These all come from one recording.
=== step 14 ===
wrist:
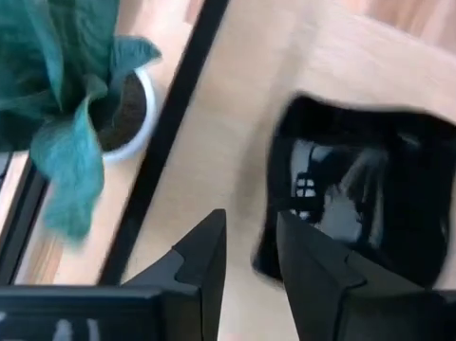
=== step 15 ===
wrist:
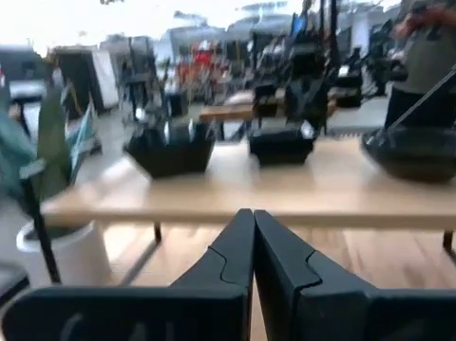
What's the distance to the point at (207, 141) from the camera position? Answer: 30.1 cm
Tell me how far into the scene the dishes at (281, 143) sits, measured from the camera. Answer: 30.5 cm
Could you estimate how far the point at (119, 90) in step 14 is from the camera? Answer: 16.7 cm
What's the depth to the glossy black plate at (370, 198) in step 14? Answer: 15.3 cm
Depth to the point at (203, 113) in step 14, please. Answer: 17.6 cm
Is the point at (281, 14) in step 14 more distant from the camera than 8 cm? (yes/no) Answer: Yes
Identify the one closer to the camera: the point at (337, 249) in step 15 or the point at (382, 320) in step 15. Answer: The point at (382, 320) in step 15
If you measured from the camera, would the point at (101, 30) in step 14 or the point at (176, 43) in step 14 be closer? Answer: The point at (101, 30) in step 14
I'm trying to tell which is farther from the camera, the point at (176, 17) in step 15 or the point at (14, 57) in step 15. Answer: The point at (176, 17) in step 15
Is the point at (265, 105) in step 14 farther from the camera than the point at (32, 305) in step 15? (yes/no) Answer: Yes
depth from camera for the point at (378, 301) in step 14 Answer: 5.0 cm
